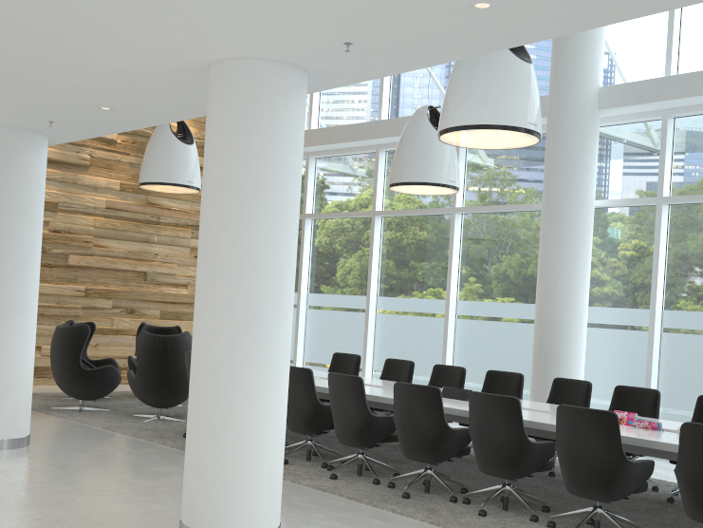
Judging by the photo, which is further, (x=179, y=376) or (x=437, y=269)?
(x=437, y=269)

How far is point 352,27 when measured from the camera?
184 inches

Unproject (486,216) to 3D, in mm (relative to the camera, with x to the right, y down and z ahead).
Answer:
(2001, -693, 12683)

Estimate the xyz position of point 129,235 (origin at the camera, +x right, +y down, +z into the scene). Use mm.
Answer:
(-3872, -504, 14564)

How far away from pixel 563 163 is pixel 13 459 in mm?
7325

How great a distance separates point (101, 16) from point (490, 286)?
8.71 metres

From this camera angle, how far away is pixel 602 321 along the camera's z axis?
11254mm

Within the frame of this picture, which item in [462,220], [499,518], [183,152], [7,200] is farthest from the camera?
[462,220]

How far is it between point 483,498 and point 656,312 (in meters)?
4.53

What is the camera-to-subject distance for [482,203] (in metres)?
12.8

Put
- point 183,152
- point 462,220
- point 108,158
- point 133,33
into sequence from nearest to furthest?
point 133,33
point 183,152
point 462,220
point 108,158

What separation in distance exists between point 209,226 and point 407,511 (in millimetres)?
2805

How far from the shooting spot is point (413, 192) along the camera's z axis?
10.8 metres

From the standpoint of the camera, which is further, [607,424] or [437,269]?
[437,269]

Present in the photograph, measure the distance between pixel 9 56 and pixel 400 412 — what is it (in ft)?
13.5

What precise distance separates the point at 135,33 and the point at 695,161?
7.85 metres

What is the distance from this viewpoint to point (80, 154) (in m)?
13.9

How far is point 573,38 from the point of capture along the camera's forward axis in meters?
10.9

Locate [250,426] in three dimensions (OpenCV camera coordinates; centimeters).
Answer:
(-63, 102, 523)

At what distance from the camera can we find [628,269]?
1108 cm

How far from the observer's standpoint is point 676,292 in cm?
1061

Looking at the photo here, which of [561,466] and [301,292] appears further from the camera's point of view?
[301,292]

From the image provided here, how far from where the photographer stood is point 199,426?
528 cm
